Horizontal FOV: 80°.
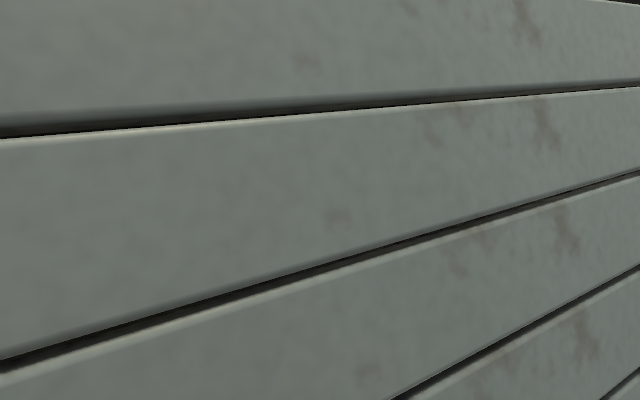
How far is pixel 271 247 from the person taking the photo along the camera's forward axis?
17.7cm

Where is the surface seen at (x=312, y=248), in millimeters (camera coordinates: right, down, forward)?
(-4, 24, 187)

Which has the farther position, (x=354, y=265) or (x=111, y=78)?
(x=354, y=265)

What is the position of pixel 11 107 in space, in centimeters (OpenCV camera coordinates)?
(-11.0, -3.3, 13.6)

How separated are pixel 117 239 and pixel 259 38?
0.363 ft

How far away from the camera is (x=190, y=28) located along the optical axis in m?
0.17

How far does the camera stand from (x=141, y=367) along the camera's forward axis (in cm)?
14.9

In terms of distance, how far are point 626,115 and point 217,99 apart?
36.4 cm

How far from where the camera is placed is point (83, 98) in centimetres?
14.7

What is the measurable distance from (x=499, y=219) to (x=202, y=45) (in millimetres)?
209

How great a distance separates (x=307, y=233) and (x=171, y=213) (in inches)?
2.48

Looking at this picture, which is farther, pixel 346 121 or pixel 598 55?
pixel 598 55

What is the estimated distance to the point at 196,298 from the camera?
161 millimetres

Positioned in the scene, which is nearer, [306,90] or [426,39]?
[306,90]

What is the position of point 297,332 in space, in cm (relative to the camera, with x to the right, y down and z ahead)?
(-1.1, 6.2, 18.0)

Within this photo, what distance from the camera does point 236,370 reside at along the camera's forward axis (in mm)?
165

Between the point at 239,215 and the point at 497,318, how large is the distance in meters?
0.18

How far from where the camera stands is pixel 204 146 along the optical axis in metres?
0.17

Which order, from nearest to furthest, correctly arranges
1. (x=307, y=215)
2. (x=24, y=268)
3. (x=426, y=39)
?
(x=24, y=268) < (x=307, y=215) < (x=426, y=39)

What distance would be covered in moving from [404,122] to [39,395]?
0.672 feet

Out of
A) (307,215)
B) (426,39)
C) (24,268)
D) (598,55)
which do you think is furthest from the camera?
(598,55)

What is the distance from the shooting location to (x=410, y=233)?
8.52 inches

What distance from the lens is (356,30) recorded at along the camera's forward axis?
209 millimetres
